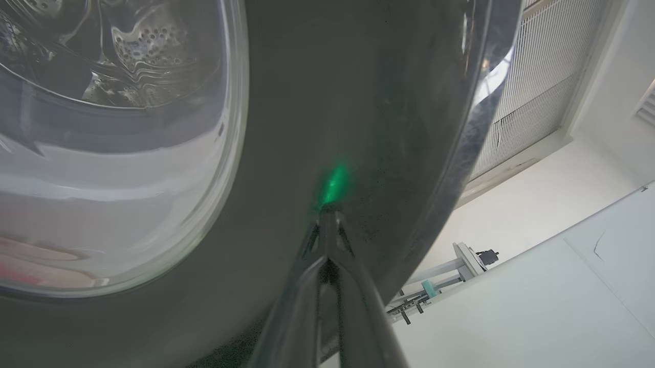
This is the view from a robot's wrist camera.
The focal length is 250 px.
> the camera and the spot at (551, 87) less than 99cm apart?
no
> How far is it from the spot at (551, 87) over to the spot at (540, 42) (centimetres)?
50.3cm
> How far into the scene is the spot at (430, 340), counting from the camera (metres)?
1.298m
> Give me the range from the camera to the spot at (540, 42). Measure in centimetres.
162.6cm
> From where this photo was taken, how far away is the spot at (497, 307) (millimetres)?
1202mm
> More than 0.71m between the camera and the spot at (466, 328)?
yes
